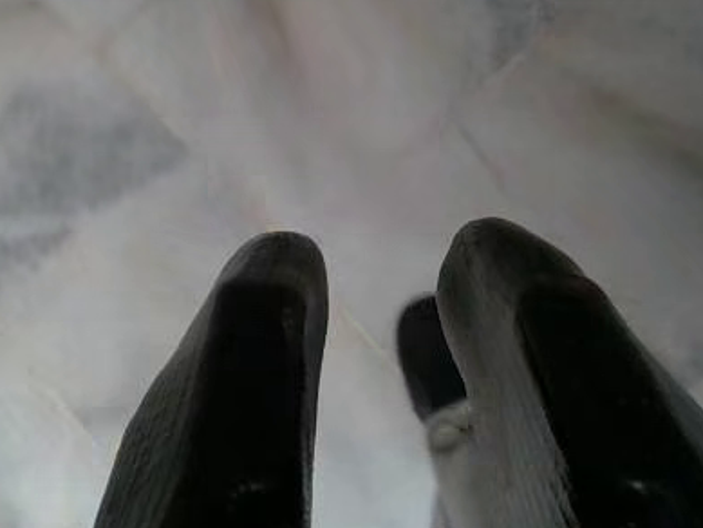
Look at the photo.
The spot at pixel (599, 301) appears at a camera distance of 7.5 cm.
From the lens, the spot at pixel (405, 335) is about 64.1 cm away.
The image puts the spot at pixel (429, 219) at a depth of 66.1 cm.
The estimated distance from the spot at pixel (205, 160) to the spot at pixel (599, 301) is 62.7 cm.
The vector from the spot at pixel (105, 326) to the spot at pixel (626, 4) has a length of 56.3 cm.
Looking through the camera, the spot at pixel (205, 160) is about 67.2 cm away.
